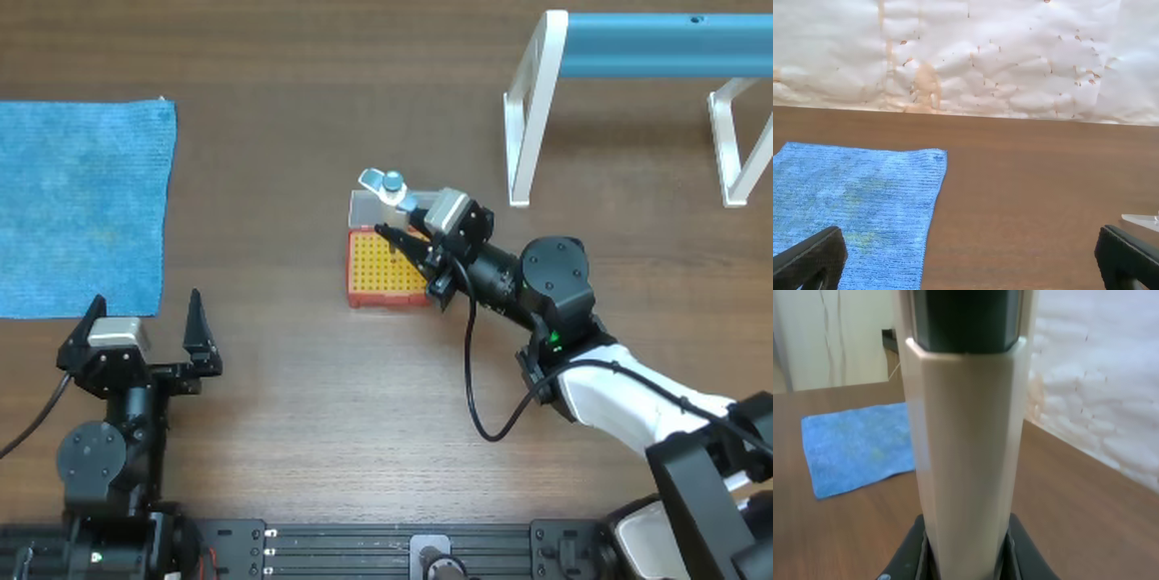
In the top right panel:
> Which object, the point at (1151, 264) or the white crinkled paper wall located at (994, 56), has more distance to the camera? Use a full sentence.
Of the pair the point at (1151, 264) and the white crinkled paper wall located at (994, 56), the one farther out is the white crinkled paper wall located at (994, 56).
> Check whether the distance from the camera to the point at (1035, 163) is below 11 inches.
No
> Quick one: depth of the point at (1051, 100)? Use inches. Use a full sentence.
The estimated depth of the point at (1051, 100) from the camera is 23.7 inches.
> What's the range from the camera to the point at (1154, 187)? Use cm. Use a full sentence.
Measured from the camera, the point at (1154, 187) is 40.7 centimetres away.
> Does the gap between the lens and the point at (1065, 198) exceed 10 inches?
Yes
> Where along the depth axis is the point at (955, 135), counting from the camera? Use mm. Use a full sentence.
Measured from the camera, the point at (955, 135) is 532 millimetres away.
